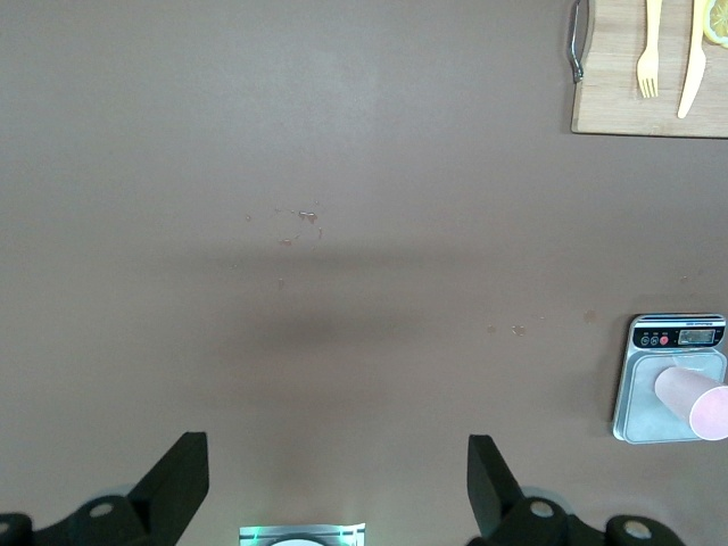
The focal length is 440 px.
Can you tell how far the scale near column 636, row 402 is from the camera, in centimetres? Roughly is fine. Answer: 64 cm
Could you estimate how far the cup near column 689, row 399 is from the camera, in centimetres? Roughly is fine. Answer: 56 cm
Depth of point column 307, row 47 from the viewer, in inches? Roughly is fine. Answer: 20 in
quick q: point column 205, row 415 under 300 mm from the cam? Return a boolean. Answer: False
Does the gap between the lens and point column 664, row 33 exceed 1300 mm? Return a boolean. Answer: False
